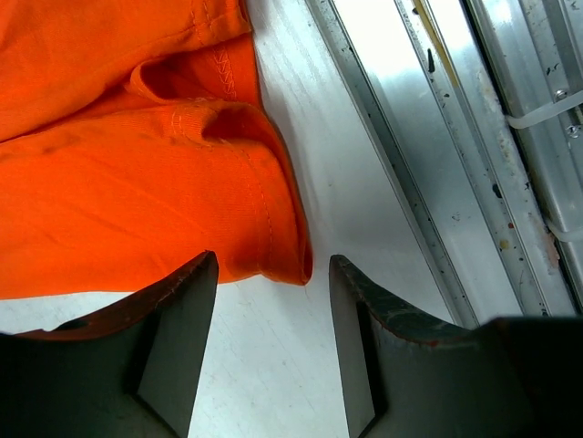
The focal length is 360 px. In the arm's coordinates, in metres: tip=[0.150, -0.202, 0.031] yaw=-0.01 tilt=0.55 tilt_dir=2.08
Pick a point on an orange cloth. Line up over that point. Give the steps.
Orange cloth: pixel (144, 160)
Where the gripper would land: (280, 250)
Offset right in the image ≈ -0.069 m
Offset up in the image ≈ 0.034 m
Image right, in the arm's axes = (cos(yaw), sin(yaw)) = (cos(-0.01), sin(-0.01)) = (1.000, -0.010)
Image up, in the arm's axes = (-sin(yaw), cos(yaw)) = (0.010, 1.000)
Move = offset right × image right + offset up × image up = -0.069 × (1.000, -0.010) + 0.034 × (0.010, 1.000) = (-0.069, 0.035) m
Goal = tip + move = (0.150, -0.202) + (-0.069, 0.035) = (0.081, -0.167) m
Distance to move = √((-0.069)² + 0.035²) = 0.077 m
Lined up already (within 0.02 m)? 0.077 ≥ 0.02, so no
